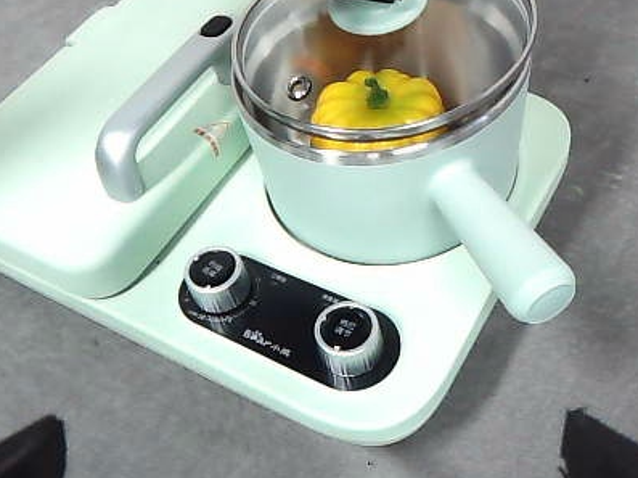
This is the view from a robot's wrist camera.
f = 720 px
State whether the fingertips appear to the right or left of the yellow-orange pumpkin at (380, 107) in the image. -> left
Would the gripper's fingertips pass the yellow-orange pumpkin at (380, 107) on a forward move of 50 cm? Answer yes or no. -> yes
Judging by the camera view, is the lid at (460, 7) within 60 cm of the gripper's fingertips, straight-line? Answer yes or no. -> yes
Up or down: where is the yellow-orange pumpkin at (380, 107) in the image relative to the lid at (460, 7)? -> down
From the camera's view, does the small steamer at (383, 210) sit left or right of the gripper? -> right
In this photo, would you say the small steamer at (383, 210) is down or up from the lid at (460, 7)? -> down
